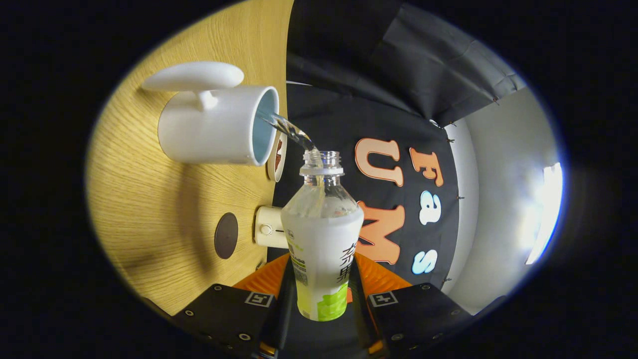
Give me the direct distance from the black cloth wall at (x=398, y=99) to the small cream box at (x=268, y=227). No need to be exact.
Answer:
44 inches.
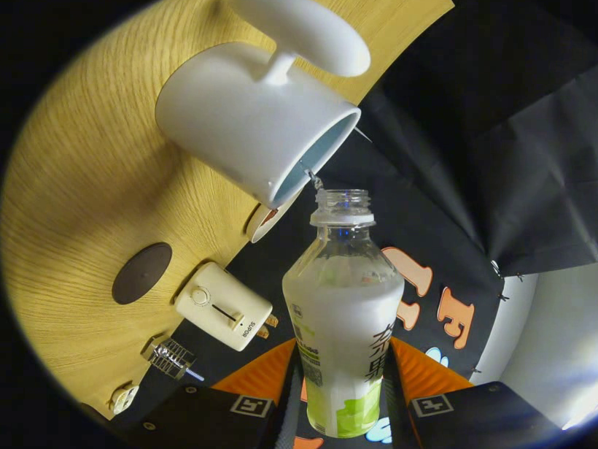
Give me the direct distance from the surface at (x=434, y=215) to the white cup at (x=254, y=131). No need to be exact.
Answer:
42 inches.
